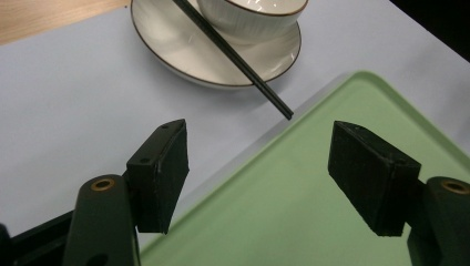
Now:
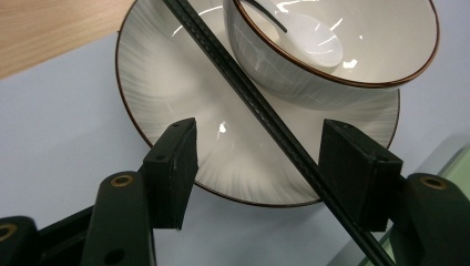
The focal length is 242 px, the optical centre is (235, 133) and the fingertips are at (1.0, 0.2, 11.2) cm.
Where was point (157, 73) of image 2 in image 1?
[153, 28]
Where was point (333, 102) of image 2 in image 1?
[261, 32]
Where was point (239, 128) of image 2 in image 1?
[207, 60]
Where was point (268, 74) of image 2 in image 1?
[219, 16]
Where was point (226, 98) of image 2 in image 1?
[197, 41]
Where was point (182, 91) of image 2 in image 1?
[169, 38]
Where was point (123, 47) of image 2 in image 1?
[135, 12]
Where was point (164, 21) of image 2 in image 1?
out of view
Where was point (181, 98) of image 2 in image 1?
[168, 42]
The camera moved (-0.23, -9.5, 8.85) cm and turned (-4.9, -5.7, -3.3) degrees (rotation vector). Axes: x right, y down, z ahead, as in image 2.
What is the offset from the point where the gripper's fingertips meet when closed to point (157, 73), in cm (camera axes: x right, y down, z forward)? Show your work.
In image 1: (153, 28)
Lens distortion: small
With the camera's turn undone = (153, 28) rotated by (4.9, 5.7, 3.3) degrees = (183, 2)
Parallax in y = 2 - 73 = -71 px
Pixels from centre = 2 - 133 = -131 px
Depth = (focal length * move down - pixels from centre * move ahead) / parallax = (242 * (-9.5) - (-131) * 8.85) / (-71) = (-2299 - (-1159.35)) / (-71) = -1139.65 / (-71) = 16.1 cm
Right of the camera = (x - centre x) * depth / focal length = (157 - 235) * 16.1 / 242 = -5.2 cm
Down from the camera = (y - centre y) * depth / focal length = (73 - 133) * 16.1 / 242 = -4.0 cm
From the fingertips = (right, down, depth) - fingertips = (-5.2, -4.0, 16.1) - (1.0, 0.2, 11.2) = (-6.2, -4.2, 4.9) cm
If I closed now, would that point be between the fingertips? no
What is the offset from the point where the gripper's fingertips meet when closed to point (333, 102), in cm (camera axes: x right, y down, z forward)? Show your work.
In image 1: (261, 32)
Lens distortion: small
With the camera's turn undone = (261, 32) rotated by (4.9, 5.7, 3.3) degrees = (294, 7)
Parallax in y = 7 - 102 = -95 px
Pixels from centre = 7 - 133 = -126 px
Depth = (focal length * move down - pixels from centre * move ahead) / parallax = (242 * (-9.5) - (-126) * 8.85) / (-95) = (-2299 - (-1115.1)) / (-95) = -1183.9 / (-95) = 12.5 cm
Right of the camera = (x - centre x) * depth / focal length = (333 - 235) * 12.5 / 242 = 5.1 cm
Down from the camera = (y - centre y) * depth / focal length = (102 - 133) * 12.5 / 242 = -1.6 cm
From the fingertips = (right, down, depth) - fingertips = (5.1, -1.6, 12.5) - (1.0, 0.2, 11.2) = (4.1, -1.8, 1.3) cm
If I closed now, would that point be between the fingertips? no
